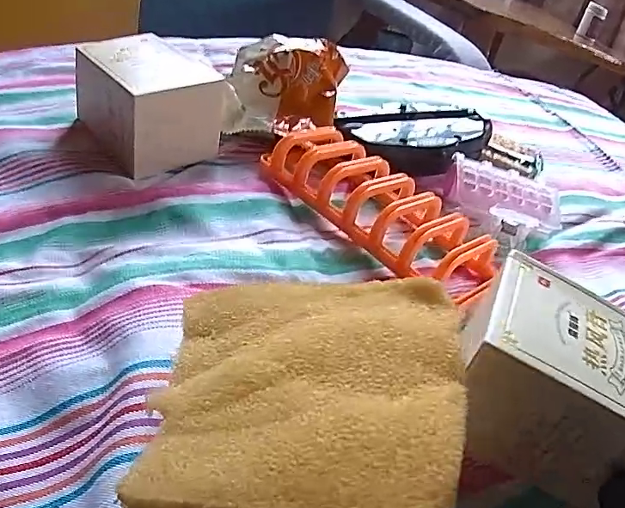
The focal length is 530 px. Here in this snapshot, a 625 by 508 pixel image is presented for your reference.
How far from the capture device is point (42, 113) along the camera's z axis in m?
0.31

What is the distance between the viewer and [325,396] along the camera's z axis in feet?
0.29

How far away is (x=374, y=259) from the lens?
0.24m

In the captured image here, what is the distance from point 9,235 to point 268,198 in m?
0.13

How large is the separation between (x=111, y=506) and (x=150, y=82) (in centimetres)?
20.0

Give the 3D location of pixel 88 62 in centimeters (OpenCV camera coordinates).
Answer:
(-12.4, -11.5, 27.0)

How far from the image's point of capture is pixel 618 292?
11.04 inches

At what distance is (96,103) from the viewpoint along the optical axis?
10.84 inches

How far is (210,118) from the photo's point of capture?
271 millimetres

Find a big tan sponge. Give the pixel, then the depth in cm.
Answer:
[309,460], 7.5 cm

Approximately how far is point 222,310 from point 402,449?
2.14 inches

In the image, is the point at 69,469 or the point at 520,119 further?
the point at 520,119

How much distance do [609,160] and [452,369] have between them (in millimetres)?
481

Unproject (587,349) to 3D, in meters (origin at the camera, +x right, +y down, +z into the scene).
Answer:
(0.083, 0.025, 0.143)

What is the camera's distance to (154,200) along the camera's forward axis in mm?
247

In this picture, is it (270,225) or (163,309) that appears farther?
(270,225)

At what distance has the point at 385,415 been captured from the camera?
83 millimetres
